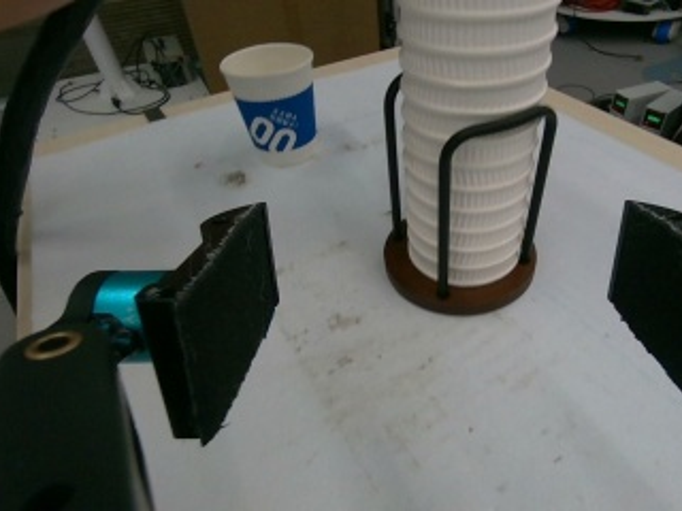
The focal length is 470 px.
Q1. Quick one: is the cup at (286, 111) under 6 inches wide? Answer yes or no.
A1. yes

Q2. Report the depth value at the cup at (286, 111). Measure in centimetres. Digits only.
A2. 40.5

